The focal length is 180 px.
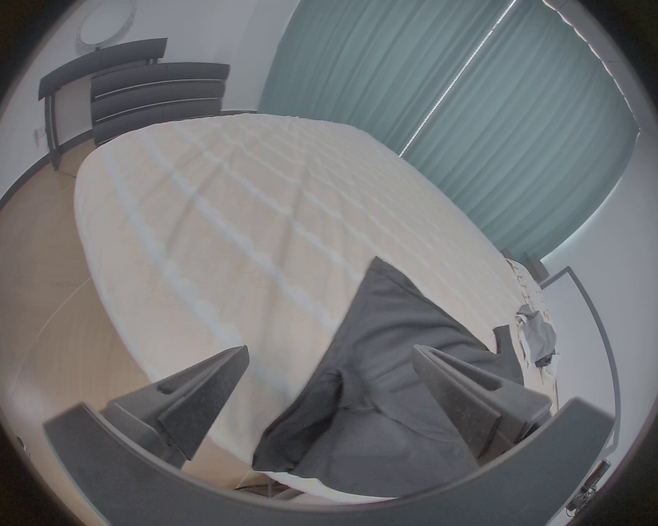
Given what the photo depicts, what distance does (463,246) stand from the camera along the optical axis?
542 mm

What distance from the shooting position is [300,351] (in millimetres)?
151

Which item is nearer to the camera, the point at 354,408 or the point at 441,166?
the point at 354,408

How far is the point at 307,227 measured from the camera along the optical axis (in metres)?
0.245

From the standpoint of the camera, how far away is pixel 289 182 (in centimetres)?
28.8

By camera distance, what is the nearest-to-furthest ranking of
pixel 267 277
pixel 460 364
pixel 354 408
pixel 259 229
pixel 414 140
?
1. pixel 460 364
2. pixel 354 408
3. pixel 267 277
4. pixel 259 229
5. pixel 414 140

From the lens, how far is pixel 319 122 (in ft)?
2.267

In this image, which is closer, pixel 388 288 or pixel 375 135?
pixel 388 288

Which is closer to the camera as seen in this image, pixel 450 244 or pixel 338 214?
pixel 338 214

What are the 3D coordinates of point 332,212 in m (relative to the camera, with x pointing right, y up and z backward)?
(0.007, 0.085, -0.291)

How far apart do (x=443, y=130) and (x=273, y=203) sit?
1561 mm

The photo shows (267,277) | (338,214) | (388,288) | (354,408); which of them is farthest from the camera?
(338,214)

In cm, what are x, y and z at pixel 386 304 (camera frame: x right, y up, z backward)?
(7.4, -5.3, -21.7)

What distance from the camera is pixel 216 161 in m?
0.240

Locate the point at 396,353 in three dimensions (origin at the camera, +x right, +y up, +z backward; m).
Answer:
(0.077, -0.103, -0.182)

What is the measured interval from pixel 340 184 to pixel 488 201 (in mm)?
1573

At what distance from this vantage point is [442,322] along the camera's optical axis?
24.6 cm

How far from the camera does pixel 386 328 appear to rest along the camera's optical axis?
0.644 feet

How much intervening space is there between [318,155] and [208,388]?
0.497 metres

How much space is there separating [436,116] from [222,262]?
1.680 meters

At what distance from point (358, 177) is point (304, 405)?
480 millimetres

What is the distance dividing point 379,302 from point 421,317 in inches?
2.97

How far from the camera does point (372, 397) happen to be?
5.67 inches
